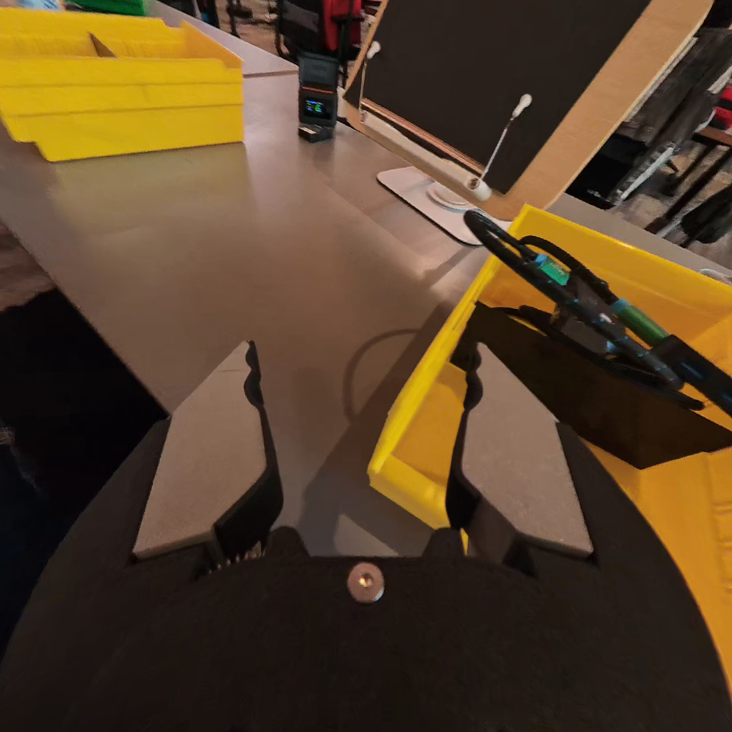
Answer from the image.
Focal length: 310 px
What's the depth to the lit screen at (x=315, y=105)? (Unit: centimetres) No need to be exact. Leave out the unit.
59

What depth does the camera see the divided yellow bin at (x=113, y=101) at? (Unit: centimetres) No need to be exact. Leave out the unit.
39

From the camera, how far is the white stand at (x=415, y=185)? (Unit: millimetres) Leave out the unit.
528

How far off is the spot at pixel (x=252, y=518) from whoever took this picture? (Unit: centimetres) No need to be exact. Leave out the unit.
7

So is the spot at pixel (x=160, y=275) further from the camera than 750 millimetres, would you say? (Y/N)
N.

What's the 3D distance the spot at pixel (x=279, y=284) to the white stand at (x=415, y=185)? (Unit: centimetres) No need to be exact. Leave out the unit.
34

